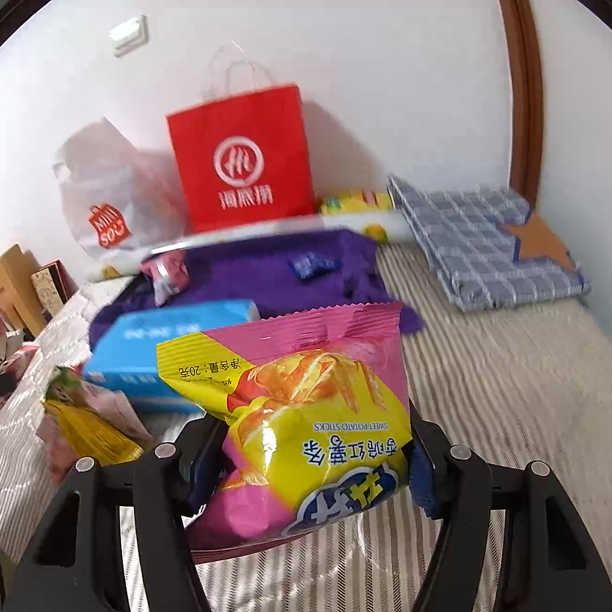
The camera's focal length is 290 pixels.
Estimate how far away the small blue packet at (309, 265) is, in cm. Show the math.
Real span ≈ 5.1 cm
Opposite edges: (292, 271), (330, 258)
Span in pixels = sqrt((330 - 292)^2 + (271 - 258)^2) = 40 px
Distance = focal length * real span / span in pixels = 290 * 5.1 / 40 = 37.0 cm
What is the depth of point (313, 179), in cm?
53.6
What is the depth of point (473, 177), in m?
0.505
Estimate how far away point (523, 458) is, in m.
0.153
